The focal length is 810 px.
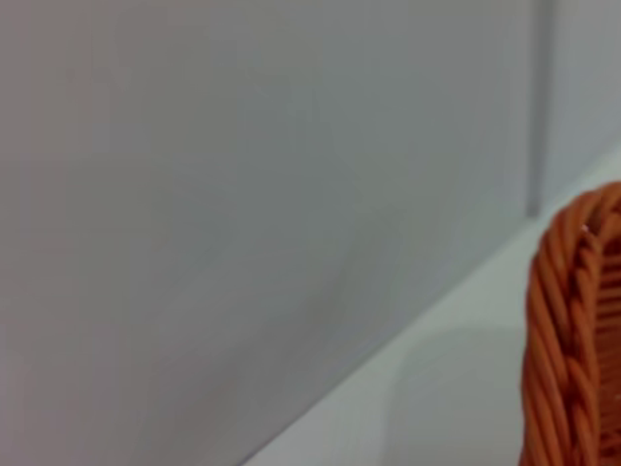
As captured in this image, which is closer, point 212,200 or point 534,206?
point 212,200

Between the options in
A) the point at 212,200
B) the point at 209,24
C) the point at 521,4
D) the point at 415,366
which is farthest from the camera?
the point at 415,366

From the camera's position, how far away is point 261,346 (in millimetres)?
297

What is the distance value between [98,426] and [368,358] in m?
0.130

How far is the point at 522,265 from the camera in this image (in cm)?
37.6

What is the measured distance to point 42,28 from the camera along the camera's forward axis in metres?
0.179

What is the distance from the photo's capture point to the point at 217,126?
226 millimetres

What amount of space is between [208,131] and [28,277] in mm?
61

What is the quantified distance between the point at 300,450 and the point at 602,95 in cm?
21.0

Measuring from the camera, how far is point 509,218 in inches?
14.87

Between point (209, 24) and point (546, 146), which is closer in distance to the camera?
point (209, 24)

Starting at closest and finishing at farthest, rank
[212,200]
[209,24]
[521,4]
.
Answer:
[209,24]
[212,200]
[521,4]

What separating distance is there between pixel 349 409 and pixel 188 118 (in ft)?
0.547

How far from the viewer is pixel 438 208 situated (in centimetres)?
33.0

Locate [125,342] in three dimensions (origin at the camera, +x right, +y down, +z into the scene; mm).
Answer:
(-56, 33, 249)

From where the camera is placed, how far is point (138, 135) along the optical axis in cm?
21.0

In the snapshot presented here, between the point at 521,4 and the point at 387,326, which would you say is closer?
the point at 521,4

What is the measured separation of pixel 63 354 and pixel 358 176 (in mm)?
113

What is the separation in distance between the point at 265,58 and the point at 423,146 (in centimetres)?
9.4

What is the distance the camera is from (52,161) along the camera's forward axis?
0.197m

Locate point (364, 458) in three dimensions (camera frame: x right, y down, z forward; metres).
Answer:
(0.021, 0.089, 0.323)

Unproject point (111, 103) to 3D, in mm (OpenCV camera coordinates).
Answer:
(-49, -32, 200)

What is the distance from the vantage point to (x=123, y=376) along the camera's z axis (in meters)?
0.257
